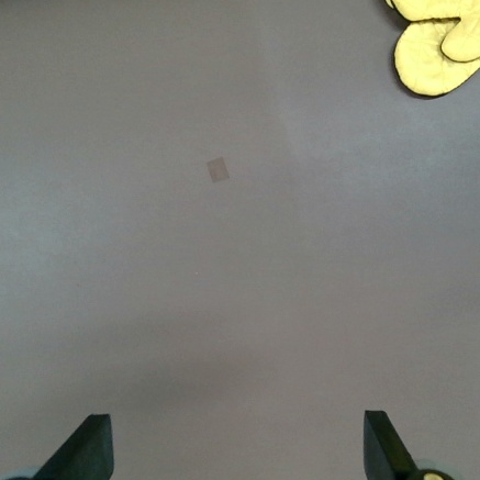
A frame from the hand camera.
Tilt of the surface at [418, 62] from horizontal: 4 deg
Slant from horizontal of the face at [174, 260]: 0 deg
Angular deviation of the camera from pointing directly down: 5 deg
